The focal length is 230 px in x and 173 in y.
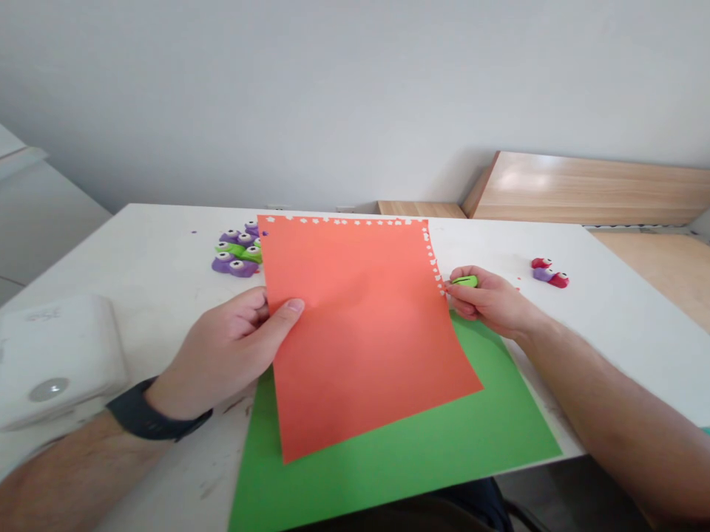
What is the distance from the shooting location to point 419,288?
292 mm

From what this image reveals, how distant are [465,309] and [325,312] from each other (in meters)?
0.173

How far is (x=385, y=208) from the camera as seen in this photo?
1005mm

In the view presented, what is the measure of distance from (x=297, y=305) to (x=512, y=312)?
0.761ft

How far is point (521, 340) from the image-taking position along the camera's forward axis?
0.798ft

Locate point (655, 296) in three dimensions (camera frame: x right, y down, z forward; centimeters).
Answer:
(55.6, 7.7, 32.7)

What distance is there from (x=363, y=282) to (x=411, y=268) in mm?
71

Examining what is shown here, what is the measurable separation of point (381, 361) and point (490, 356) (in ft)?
0.495

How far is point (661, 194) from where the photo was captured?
0.946 m

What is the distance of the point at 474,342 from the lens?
0.944 ft

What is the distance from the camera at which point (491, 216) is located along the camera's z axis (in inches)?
38.55

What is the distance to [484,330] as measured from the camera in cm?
29.8

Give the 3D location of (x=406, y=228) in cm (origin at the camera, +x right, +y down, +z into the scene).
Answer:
(7.2, -6.9, 30.9)

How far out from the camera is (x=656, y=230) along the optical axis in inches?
43.77

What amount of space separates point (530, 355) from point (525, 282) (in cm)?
19.4

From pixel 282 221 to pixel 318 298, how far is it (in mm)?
113

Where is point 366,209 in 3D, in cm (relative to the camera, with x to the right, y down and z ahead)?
(6.0, -33.9, 104.8)

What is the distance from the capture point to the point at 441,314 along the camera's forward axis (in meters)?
0.291

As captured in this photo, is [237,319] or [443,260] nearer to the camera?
[237,319]
